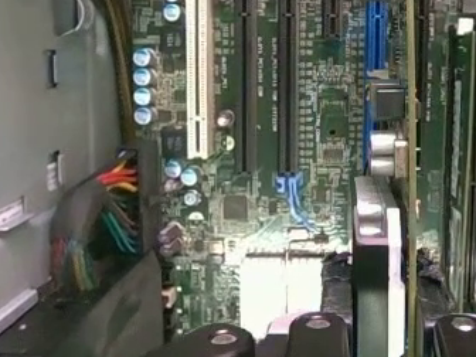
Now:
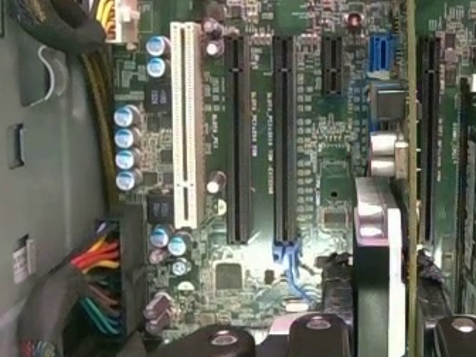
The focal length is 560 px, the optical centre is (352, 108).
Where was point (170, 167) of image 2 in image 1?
[183, 105]
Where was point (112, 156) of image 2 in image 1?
[130, 93]
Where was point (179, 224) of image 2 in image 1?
[191, 155]
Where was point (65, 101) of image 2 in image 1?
[91, 38]
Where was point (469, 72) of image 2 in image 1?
[456, 19]
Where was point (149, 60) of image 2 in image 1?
[165, 5]
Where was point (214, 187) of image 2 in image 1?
[224, 122]
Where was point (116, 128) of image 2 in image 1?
[135, 67]
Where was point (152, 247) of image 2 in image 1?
[166, 177]
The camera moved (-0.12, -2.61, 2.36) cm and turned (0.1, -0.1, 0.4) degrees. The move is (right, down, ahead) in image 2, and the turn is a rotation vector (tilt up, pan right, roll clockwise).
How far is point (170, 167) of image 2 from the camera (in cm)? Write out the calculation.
Match in image 1: (183, 105)
Lens distortion: small
With the camera's turn undone = (183, 105) rotated by (-0.1, 0.1, -0.4) degrees = (184, 107)
Parallax in y = 107 - 167 = -60 px
Pixels from centre = 107 - 108 = -1 px
Depth = (focal length * move down - pixels from centre * move ahead) / parallax = (560 * (-2.61) - (-1) * 2.36) / (-60) = (-1461.6 - (-2.36)) / (-60) = -1459.24 / (-60) = 24.3 cm
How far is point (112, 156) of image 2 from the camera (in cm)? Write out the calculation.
Match in image 1: (130, 93)
Lens distortion: small
With the camera's turn undone = (130, 93) rotated by (-0.1, 0.1, -0.4) degrees = (131, 96)
Parallax in y = 96 - 156 = -60 px
Pixels from centre = 96 - 108 = -12 px
Depth = (focal length * move down - pixels from centre * move ahead) / parallax = (560 * (-2.61) - (-12) * 2.36) / (-60) = (-1461.6 - (-28.32)) / (-60) = -1433.28 / (-60) = 23.9 cm
